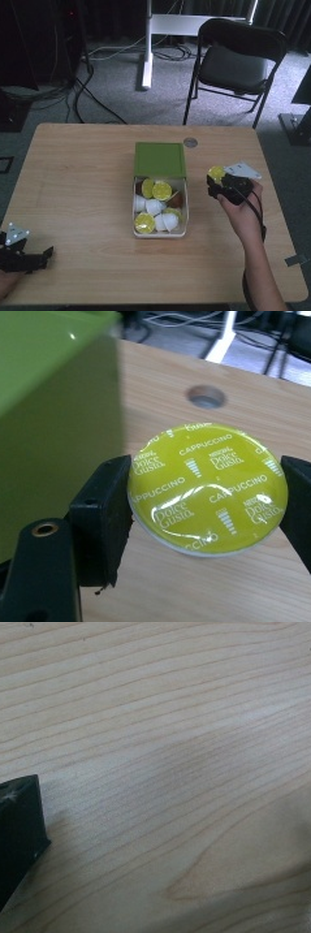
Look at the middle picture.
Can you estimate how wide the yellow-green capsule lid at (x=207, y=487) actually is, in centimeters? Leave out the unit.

4.8

